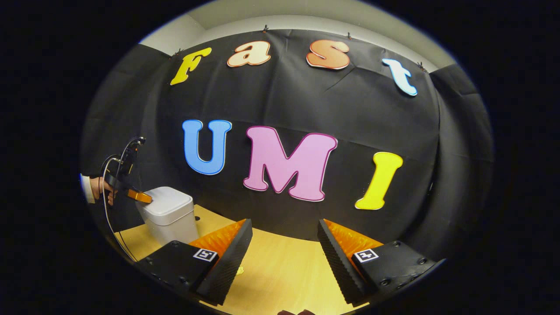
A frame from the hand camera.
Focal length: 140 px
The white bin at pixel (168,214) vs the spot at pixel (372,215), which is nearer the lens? the white bin at pixel (168,214)
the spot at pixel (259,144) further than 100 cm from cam no
